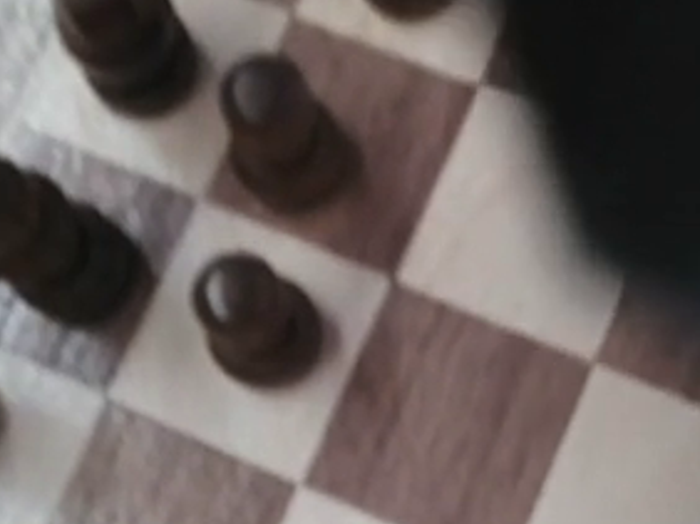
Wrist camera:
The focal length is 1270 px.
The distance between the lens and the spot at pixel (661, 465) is 6.4 inches.
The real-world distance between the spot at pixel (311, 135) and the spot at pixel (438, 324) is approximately 1.2 inches.
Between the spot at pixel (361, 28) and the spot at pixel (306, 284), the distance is 1.5 inches.
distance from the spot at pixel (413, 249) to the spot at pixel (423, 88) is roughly 0.9 inches
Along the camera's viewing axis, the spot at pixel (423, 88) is 7.1 inches out.
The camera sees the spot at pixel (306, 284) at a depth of 6.9 inches.
